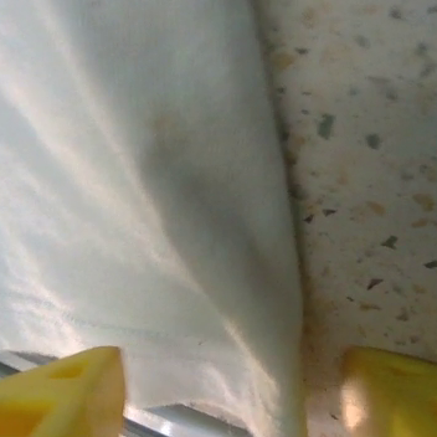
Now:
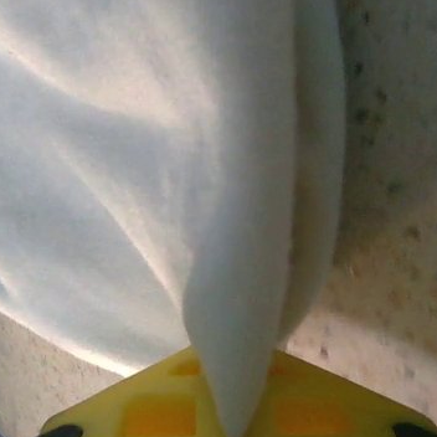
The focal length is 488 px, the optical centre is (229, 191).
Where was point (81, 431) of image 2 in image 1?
on the gripper
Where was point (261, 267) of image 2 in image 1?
moved
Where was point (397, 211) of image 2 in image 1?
moved
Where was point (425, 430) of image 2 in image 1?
on the gripper
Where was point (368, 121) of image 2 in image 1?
moved
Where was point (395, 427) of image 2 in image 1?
on the gripper
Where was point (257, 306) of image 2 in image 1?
moved
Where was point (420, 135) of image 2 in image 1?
moved
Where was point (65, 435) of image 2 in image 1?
on the gripper
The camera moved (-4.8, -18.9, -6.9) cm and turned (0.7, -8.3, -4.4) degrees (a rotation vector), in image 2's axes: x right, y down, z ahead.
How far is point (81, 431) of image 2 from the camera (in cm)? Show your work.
Match in image 1: it moves with the camera, so can't triangulate
Depth by eye ≈ 6.2 cm
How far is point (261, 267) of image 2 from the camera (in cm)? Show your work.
Match in image 1: it moved, so can't triangulate
Depth by eye ≈ 8.1 cm
